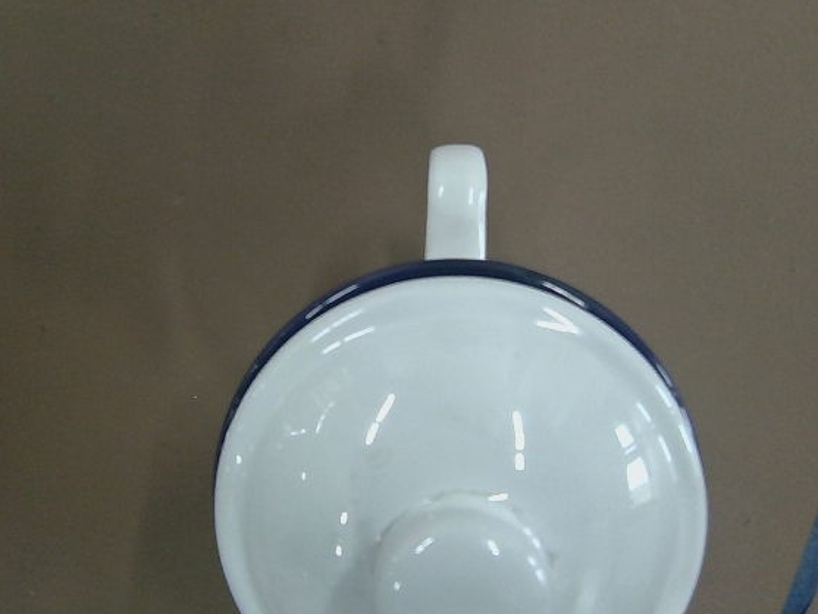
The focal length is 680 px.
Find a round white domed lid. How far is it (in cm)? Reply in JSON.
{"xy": [463, 470], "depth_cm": 12.6}
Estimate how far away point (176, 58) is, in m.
0.24
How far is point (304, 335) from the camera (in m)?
0.14
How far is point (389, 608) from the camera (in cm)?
12.1
